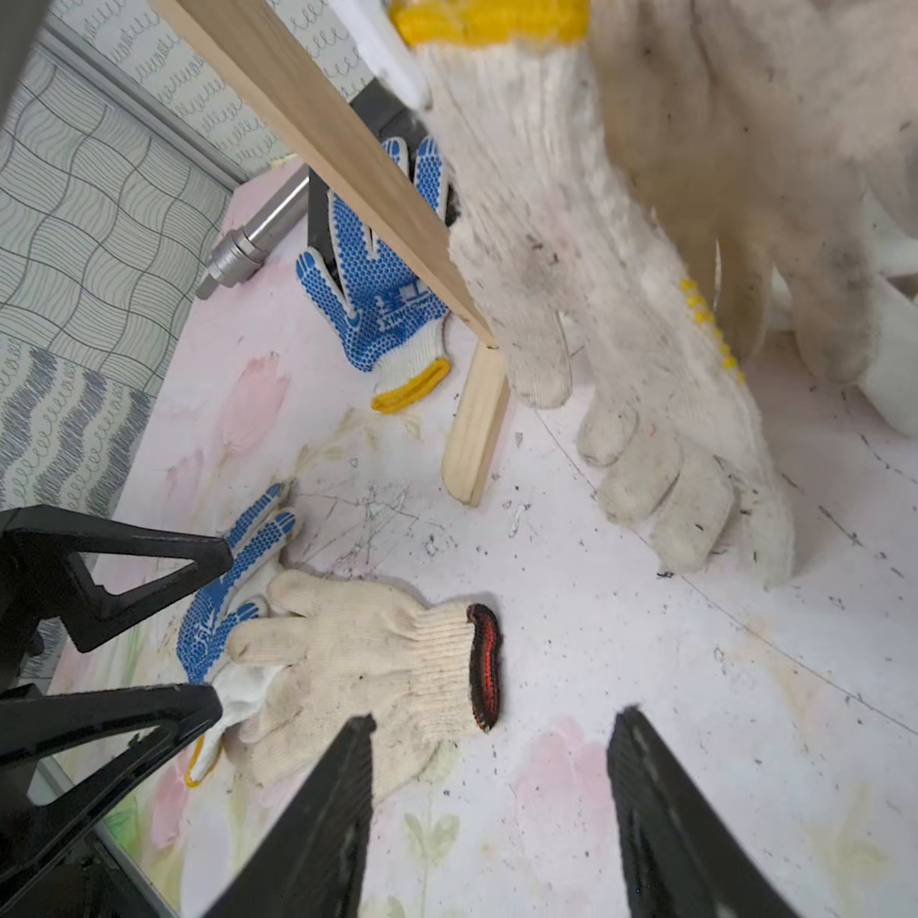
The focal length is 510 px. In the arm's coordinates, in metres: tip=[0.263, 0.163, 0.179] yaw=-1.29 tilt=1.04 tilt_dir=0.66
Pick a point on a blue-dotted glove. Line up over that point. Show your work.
Blue-dotted glove: at (383, 310)
Spot straight below the gripper: (698, 735)
Error right in the image ≈ -0.191 m
Error up in the image ≈ 0.284 m
Image right, in the arm's axes = (cos(yaw), sin(yaw)) = (cos(-1.29), sin(-1.29)) = (0.277, -0.961)
Image up, in the arm's axes = (-sin(yaw), cos(yaw)) = (0.961, 0.277)
Move = error right × image right + error up × image up = -0.191 × (0.277, -0.961) + 0.284 × (0.961, 0.277) = (0.220, 0.262) m
Target = tip + move = (0.263, 0.163) + (0.220, 0.262) = (0.483, 0.425) m
Length of the move = √(0.220² + 0.262²) = 0.342 m
Already lined up (within 0.02 m)? 0.342 ≥ 0.02, so no
